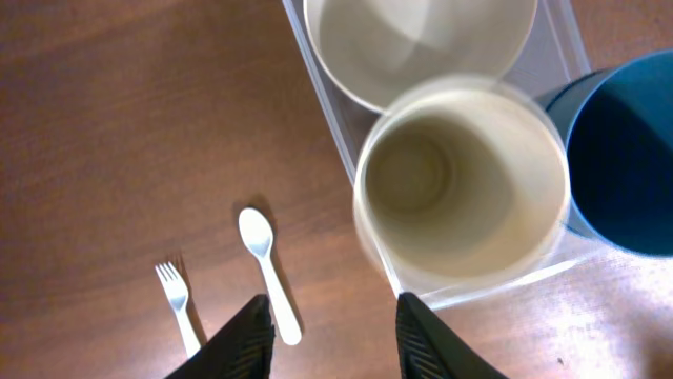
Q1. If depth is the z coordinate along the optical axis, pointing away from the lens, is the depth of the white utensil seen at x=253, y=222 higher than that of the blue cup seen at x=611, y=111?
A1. yes

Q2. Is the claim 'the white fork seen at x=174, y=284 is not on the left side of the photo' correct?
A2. no

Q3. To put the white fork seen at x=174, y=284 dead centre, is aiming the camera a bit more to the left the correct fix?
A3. yes

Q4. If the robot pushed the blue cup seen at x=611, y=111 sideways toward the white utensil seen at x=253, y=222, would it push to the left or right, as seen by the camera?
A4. left

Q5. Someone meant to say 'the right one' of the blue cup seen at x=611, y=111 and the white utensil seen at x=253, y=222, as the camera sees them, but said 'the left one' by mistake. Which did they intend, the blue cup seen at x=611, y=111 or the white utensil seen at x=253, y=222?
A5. the blue cup

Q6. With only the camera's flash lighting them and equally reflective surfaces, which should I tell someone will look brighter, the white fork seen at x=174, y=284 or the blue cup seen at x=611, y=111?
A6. the blue cup

